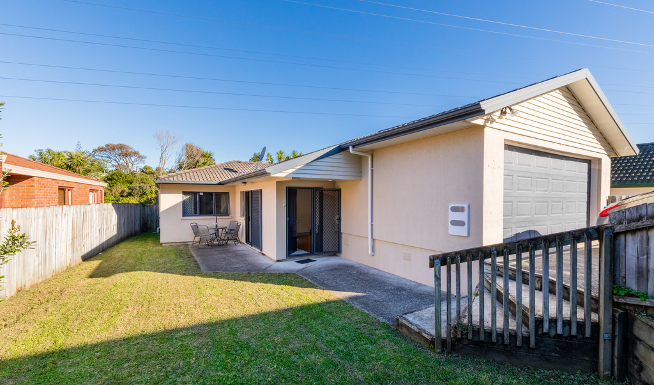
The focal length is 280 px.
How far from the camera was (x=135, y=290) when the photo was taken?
557cm

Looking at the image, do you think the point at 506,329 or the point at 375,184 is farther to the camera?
the point at 375,184

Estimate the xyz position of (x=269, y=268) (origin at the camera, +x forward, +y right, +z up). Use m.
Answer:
(7.48, -1.52, -2.02)

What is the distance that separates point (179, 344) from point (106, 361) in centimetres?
73

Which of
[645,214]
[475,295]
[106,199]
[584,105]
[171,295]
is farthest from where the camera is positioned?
[106,199]

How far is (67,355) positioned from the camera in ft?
10.6

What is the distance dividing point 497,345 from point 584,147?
5.99 meters

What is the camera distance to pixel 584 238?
2607 mm

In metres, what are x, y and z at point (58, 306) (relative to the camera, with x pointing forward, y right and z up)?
(4.71, -4.51, -1.91)

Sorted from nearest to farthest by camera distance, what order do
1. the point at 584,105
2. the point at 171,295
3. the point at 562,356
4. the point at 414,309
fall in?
1. the point at 562,356
2. the point at 414,309
3. the point at 171,295
4. the point at 584,105

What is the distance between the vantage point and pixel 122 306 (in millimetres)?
4777

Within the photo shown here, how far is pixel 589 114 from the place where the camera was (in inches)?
256

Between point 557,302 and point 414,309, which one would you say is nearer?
point 557,302

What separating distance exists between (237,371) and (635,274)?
3.82m

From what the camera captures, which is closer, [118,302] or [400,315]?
[400,315]

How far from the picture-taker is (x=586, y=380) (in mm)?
2658

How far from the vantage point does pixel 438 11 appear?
9828 mm

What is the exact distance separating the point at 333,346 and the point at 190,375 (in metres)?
1.58

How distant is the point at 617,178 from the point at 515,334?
36.1ft

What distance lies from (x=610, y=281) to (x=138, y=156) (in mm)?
46376

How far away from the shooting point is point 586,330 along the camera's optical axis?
270 centimetres

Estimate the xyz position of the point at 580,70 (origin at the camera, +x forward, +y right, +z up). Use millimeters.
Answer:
(5355, 4838, 2337)

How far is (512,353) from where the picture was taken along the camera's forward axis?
9.75ft
